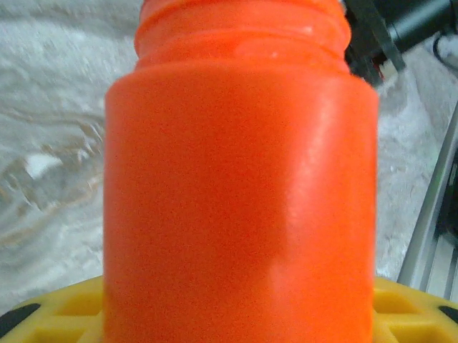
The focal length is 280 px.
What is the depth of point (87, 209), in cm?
19.7
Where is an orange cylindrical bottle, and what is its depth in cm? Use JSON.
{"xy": [242, 121], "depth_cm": 4.4}
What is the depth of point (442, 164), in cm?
37.7
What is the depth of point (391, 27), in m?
0.16
